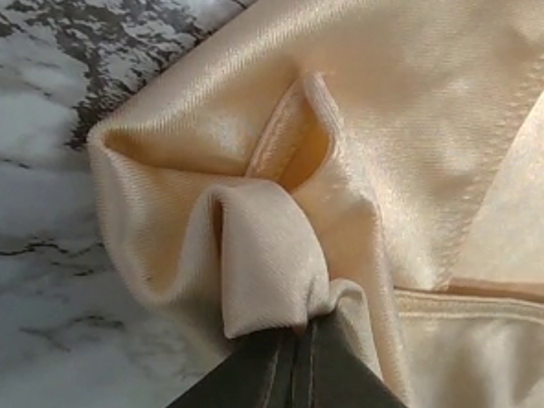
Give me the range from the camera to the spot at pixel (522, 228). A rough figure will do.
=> The spot at pixel (522, 228) sits about 9 inches away.
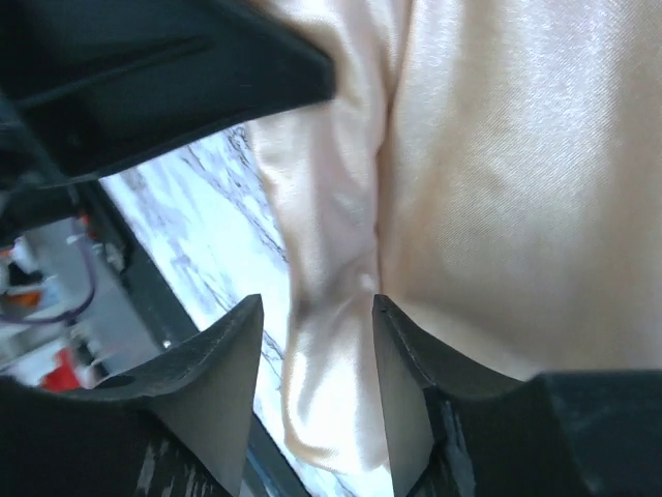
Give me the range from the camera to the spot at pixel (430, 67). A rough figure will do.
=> The spot at pixel (430, 67) sits about 5 inches away.
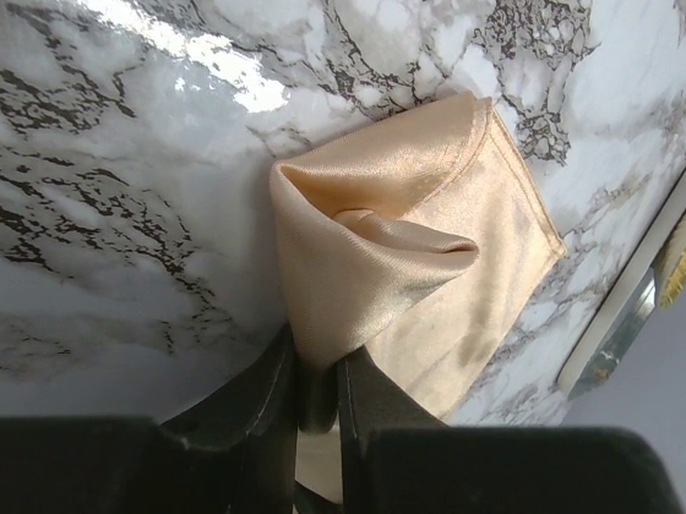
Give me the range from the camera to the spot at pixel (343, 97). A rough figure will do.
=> The spot at pixel (343, 97) sits about 5 inches away.
